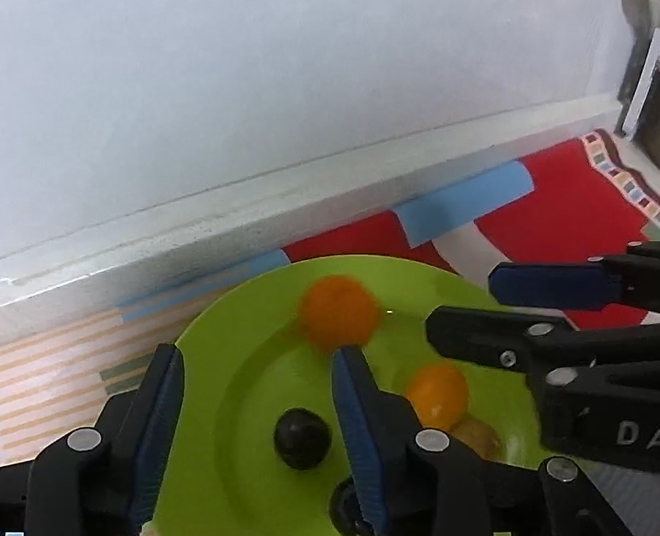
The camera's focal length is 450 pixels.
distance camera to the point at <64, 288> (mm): 207
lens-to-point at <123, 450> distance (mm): 74
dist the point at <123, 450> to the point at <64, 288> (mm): 168
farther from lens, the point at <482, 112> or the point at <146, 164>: point at <482, 112>
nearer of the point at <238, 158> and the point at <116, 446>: point at <116, 446>
